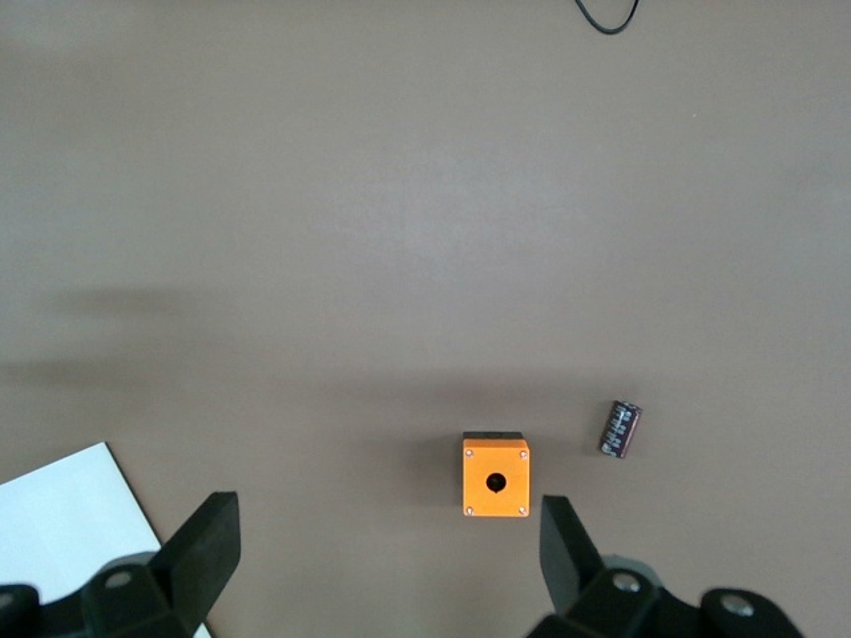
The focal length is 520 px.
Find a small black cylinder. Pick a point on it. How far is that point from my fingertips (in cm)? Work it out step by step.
Where the fingertips would meet: pixel (395, 508), depth ≈ 16.4 cm
Small black cylinder: pixel (618, 428), depth ≈ 59.1 cm
Ahead = object depth - fingertip depth = 59.1 - 16.4 = 42.7 cm
Right of the fingertips ≈ 23.0 cm
Down from the fingertips ≈ 6.4 cm
Straight-line distance = √(ahead² + right² + down²) = √(42.7² + 23.0² + 6.4²) = 48.9 cm
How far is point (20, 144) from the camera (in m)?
0.63
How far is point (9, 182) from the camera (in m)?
0.64
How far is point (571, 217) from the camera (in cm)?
59.7
